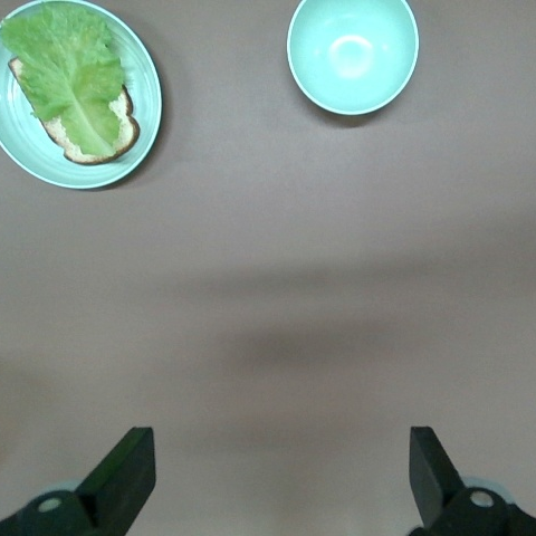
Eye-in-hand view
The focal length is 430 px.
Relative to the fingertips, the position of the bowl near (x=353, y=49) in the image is higher.
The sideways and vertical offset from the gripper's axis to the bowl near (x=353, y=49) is 5.7 cm to the right and 28.2 cm up.
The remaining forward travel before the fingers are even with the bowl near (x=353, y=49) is 34.2 cm.
